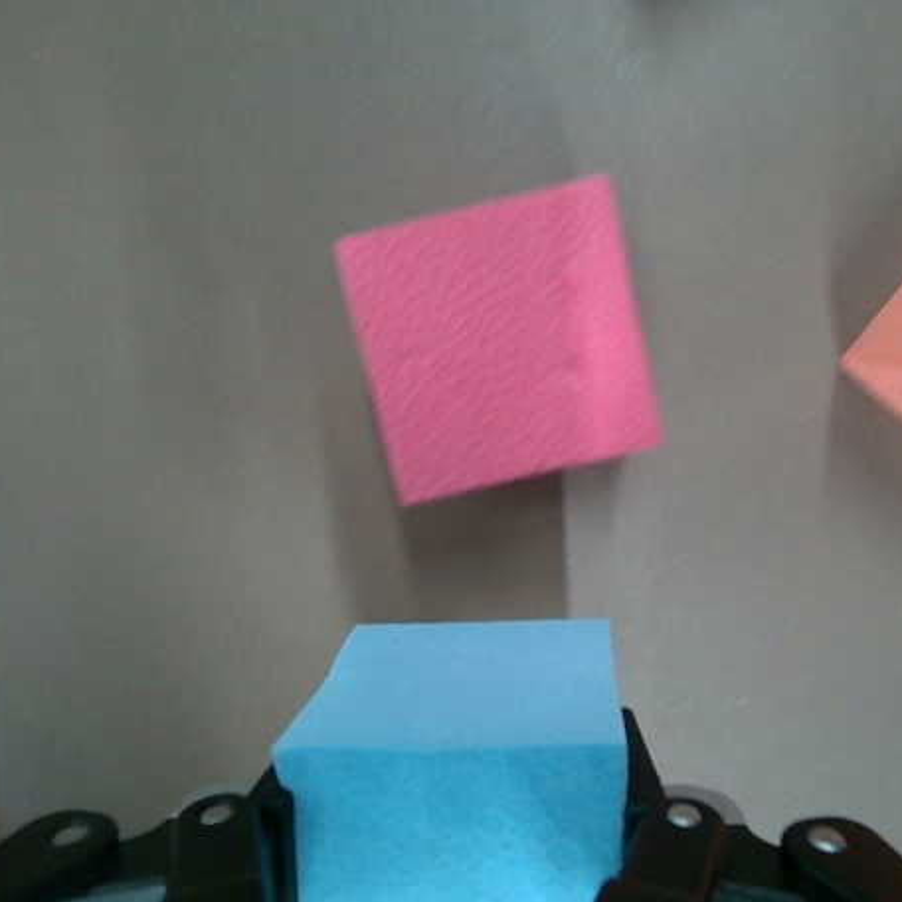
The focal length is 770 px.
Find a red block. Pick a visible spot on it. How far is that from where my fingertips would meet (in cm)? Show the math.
Where the fingertips would meet: pixel (472, 773), depth ≈ 16.4 cm
Red block: pixel (495, 339), depth ≈ 16.5 cm
Forward = object depth - fingertip depth = 16.5 - 16.4 = 0.1 cm
Right of the fingertips ≈ 0.5 cm
Down from the fingertips ≈ -9.3 cm
Straight-line distance = √(forward² + right² + down²) = √(0.1² + 0.5² + (-9.3)²) = 9.3 cm
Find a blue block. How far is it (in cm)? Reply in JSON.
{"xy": [455, 780], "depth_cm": 11.9}
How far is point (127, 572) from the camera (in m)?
0.23
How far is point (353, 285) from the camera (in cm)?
16.4
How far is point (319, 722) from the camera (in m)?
0.13
